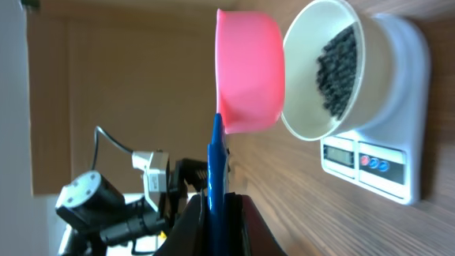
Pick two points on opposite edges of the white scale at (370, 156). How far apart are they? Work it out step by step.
Physical span ≈ 18.7 cm
Edges: (363, 186), (424, 39)
Span in pixels = √((424 - 363)² + (186 - 39)²) = 159 px
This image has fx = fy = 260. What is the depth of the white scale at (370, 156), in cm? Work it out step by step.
Distance from the camera = focal length × physical span / span in pixels = 260 × 18.7 / 159 = 30.6 cm
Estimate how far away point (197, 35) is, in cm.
103.8
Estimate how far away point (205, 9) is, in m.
1.032
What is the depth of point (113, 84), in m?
1.000
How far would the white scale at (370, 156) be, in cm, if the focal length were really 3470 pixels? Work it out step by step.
Distance from the camera = focal length × physical span / span in pixels = 3470 × 18.7 / 159 = 408.1 cm
